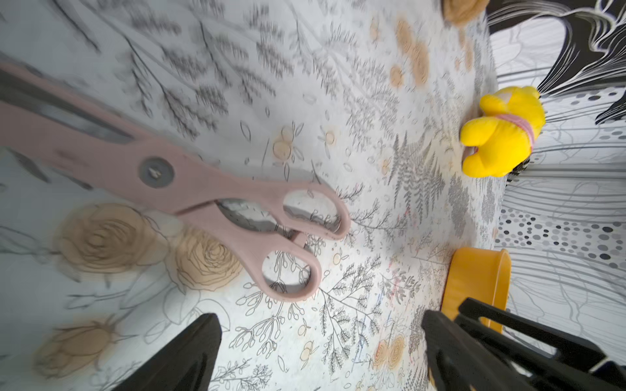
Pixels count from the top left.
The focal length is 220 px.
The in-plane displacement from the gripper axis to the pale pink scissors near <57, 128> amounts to 3.4 in to the left and 2.9 in up.
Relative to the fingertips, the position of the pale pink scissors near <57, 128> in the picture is higher.
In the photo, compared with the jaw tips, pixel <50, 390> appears lower.
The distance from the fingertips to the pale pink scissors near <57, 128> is 4.5 in.
